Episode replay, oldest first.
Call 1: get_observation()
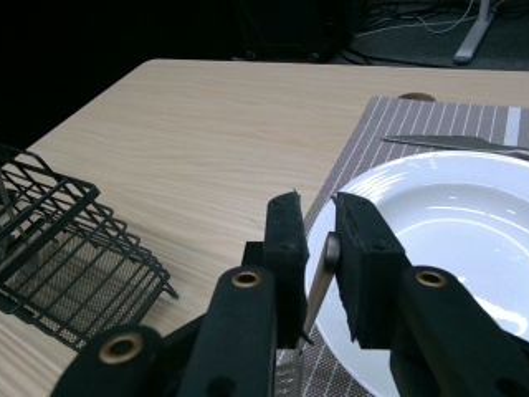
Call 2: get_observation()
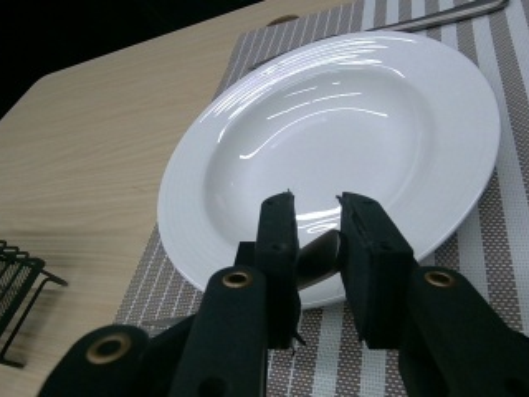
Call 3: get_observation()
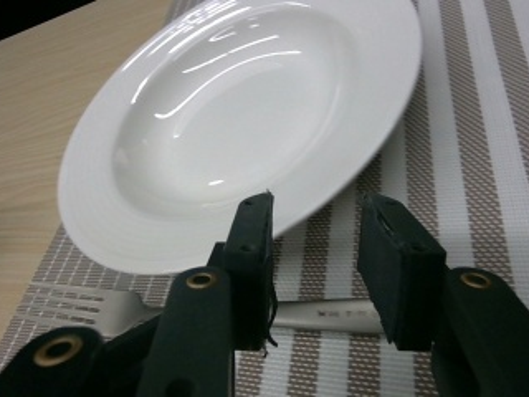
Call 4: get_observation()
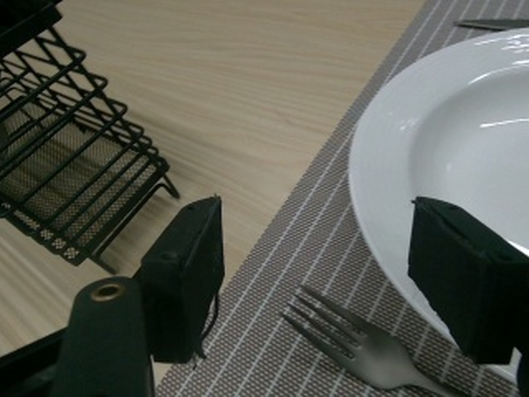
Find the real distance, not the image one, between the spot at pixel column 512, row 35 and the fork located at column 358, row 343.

about 20.4 cm

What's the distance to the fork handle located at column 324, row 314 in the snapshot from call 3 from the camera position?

about 14.0 cm

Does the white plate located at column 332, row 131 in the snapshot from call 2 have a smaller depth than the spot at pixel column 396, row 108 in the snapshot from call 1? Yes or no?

yes

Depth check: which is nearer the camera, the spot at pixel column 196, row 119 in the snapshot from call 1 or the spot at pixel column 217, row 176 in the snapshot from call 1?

the spot at pixel column 217, row 176 in the snapshot from call 1

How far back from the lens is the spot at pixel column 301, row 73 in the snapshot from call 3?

about 21.9 cm

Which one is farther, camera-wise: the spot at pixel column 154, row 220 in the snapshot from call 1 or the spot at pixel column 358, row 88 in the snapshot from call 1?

the spot at pixel column 358, row 88 in the snapshot from call 1

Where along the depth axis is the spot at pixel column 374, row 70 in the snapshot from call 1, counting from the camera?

about 49.1 cm

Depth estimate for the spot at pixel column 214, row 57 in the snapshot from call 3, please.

about 25.5 cm

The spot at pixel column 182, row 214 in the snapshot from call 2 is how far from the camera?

about 23.7 cm

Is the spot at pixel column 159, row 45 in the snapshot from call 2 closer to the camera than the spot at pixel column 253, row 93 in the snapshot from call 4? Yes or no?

no

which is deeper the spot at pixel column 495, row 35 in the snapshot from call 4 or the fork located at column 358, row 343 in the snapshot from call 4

the spot at pixel column 495, row 35 in the snapshot from call 4

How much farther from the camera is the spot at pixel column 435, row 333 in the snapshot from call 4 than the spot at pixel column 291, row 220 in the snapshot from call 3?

2.9 cm

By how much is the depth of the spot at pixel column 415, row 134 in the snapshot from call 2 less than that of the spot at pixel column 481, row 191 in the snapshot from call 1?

6.3 cm

